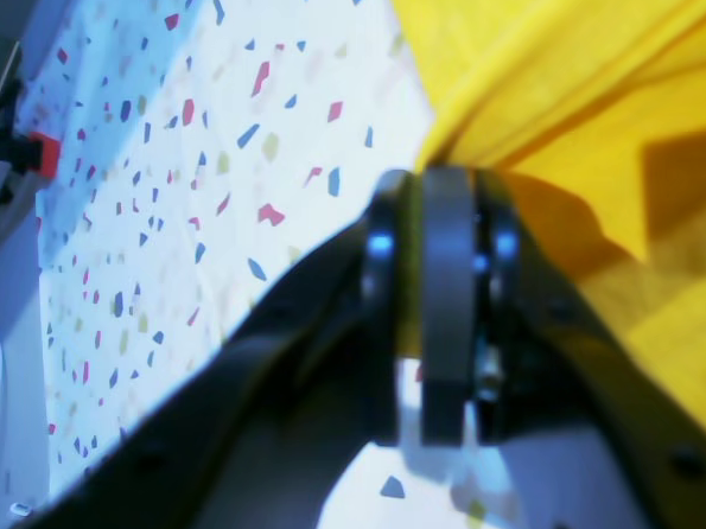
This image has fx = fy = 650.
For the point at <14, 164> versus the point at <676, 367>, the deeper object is the point at <14, 164>.
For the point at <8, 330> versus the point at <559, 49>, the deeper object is the point at <8, 330>.
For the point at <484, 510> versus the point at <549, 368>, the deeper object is the point at <484, 510>.
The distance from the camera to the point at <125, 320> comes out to 36.0 cm.
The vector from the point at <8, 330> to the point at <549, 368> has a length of 55.3 cm.
